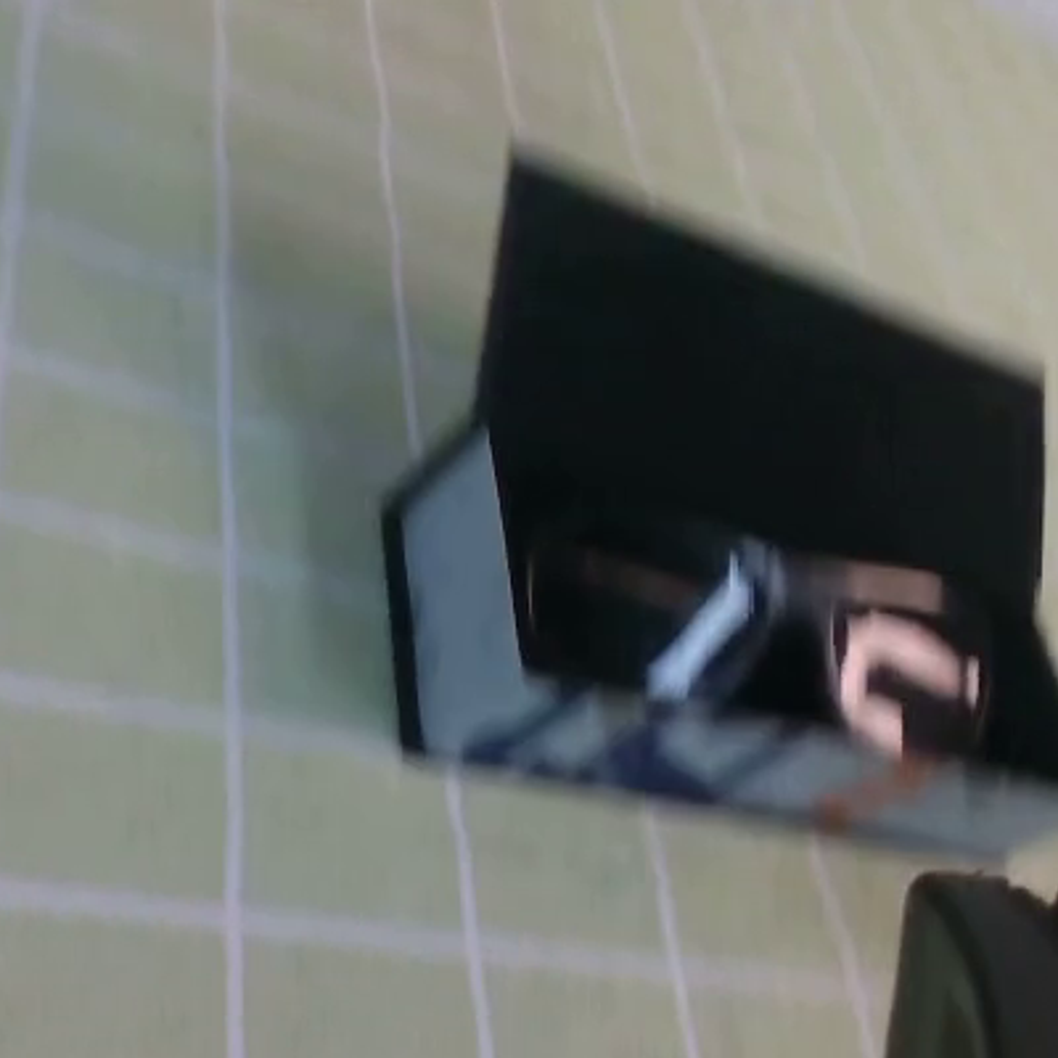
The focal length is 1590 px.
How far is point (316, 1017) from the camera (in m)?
0.260
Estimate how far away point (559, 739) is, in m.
0.305
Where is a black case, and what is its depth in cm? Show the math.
Pixel: (673, 376)
Edges: (715, 803), (818, 286)
Span in the image = sqrt((818 - 715)^2 + (803 - 286)^2) = 527 px
Physical span: about 11.8 cm
Distance = focal length * physical span / span in the image = 1590 * 11.8 / 527 = 35.6 cm
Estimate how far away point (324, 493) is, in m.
0.334
